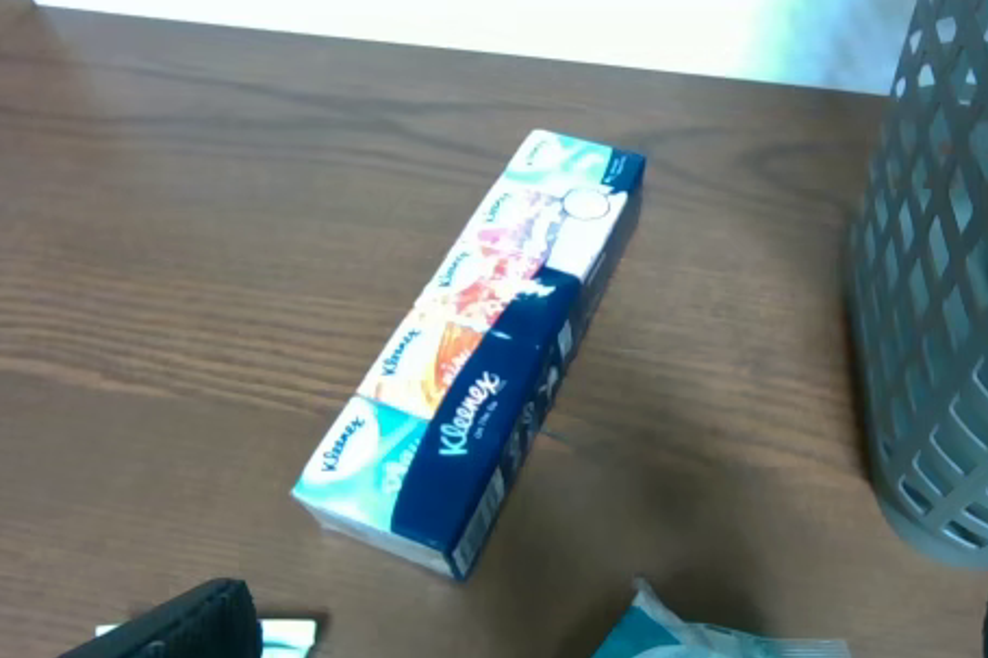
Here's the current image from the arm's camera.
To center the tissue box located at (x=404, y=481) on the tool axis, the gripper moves 79 millimetres to the left and 101 millimetres down.
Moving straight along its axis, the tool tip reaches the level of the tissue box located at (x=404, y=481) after 178 millimetres.
